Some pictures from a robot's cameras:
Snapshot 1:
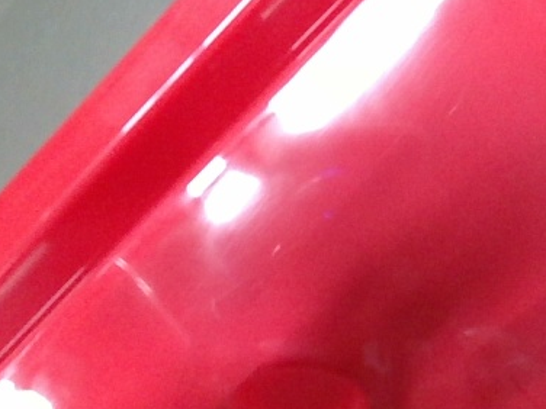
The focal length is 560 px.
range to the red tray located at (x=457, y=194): 15.7 cm
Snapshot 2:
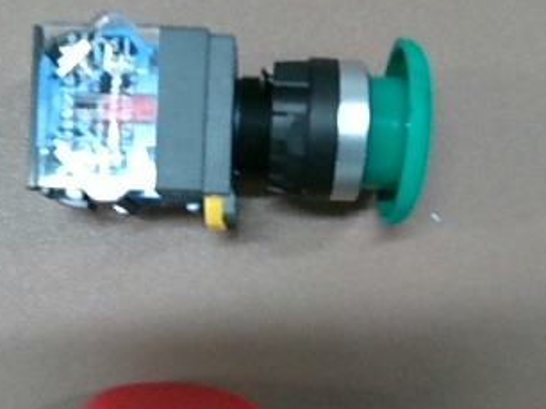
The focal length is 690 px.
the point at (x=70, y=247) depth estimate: 15.8 cm
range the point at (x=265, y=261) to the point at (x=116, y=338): 3.9 cm
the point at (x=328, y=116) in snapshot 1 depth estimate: 16.0 cm
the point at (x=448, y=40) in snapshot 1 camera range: 15.5 cm
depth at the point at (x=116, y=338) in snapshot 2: 15.7 cm
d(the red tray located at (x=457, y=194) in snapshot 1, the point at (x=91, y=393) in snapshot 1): 12.5 cm
